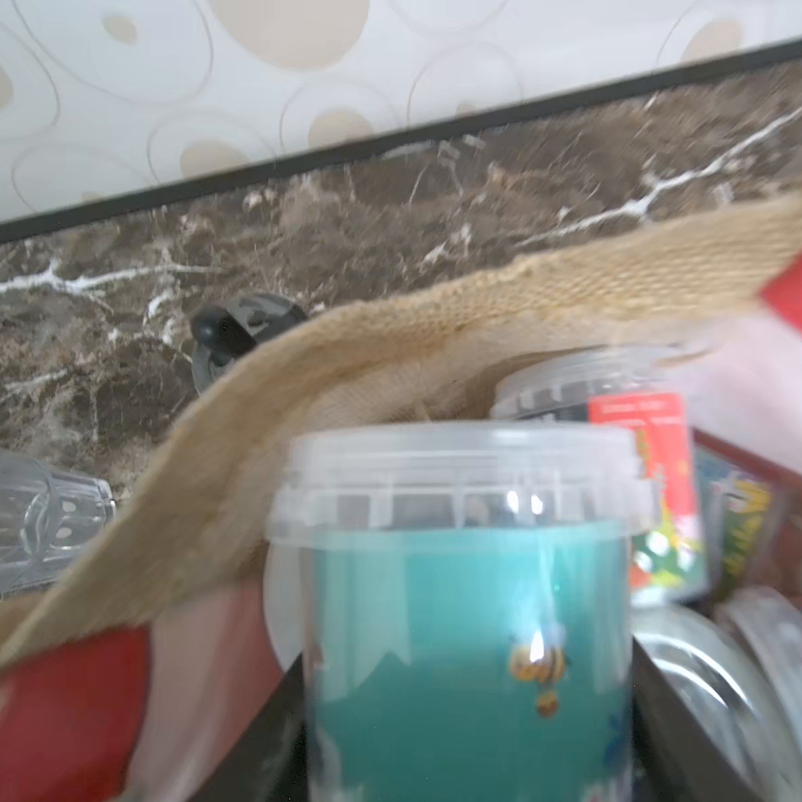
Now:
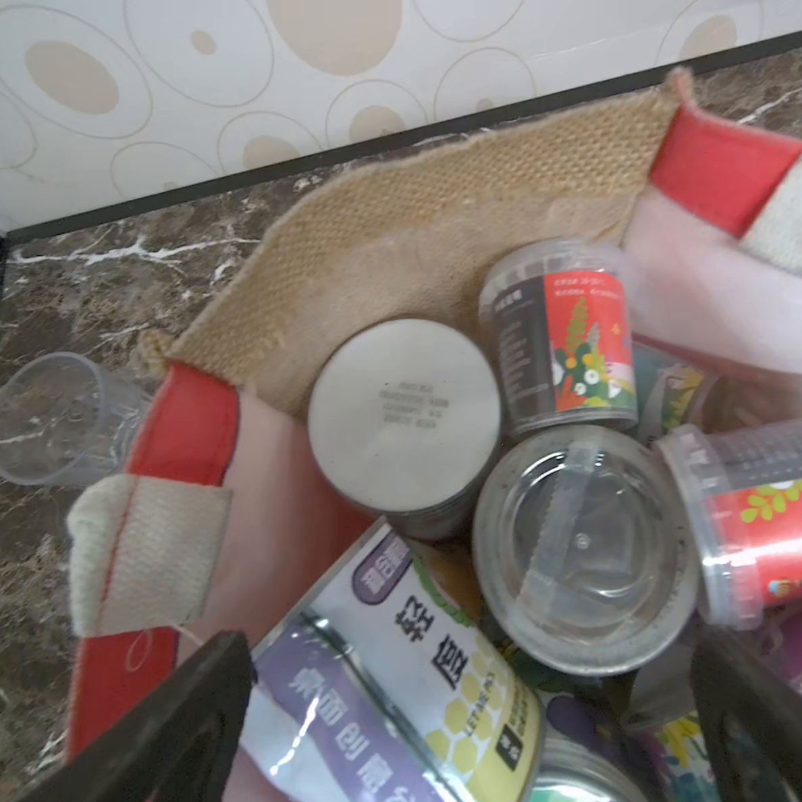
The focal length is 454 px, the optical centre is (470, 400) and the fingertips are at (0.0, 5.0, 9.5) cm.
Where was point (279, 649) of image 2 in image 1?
out of view
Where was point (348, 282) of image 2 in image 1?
[313, 419]
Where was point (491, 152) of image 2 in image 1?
[542, 274]
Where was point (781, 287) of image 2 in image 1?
out of view
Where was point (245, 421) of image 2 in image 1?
[161, 662]
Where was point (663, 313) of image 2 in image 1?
[722, 414]
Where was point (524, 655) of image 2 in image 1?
out of view
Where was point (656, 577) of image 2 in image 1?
out of view
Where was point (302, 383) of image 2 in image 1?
[250, 546]
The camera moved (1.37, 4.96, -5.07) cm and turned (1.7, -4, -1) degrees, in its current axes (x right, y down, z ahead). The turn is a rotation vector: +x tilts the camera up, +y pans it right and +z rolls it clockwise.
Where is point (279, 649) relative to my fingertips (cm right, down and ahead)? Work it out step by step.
Match in image 1: out of view, so can't triangulate
Depth by eye ~ 12.1 cm
Right of the camera ~ -5.1 cm
Down from the camera ~ 6.2 cm
Offset = (right, down, depth) - fingertips = (-5.1, 6.2, 12.1) - (0.0, 5.0, 9.5) = (-5.1, 1.2, 2.6) cm
Would the fingertips close on that exact spot? no
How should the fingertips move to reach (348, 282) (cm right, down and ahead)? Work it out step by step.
Match in image 1: (313, 419)
Lens distortion: small
With the camera's turn undone = (313, 419) rotated by (-1.7, 4, 1) degrees = (347, 430)
Parallax in y = 430 - 282 = 148 px
Pixels from centre = 430 - 400 = 30 px
Depth = (focal length * move down - pixels from centre * move ahead) / parallax = (454 * 4.96 - 30 * (-5.07)) / 148 = (2251.84 - (-152.1)) / 148 = 2403.94 / 148 = 16.2 cm
Right of the camera ~ -4.4 cm
Down from the camera ~ -3.9 cm
Offset = (right, down, depth) - fingertips = (-4.4, -3.9, 16.2) - (0.0, 5.0, 9.5) = (-4.4, -8.9, 6.7) cm
Would the fingertips close on that exact spot? no
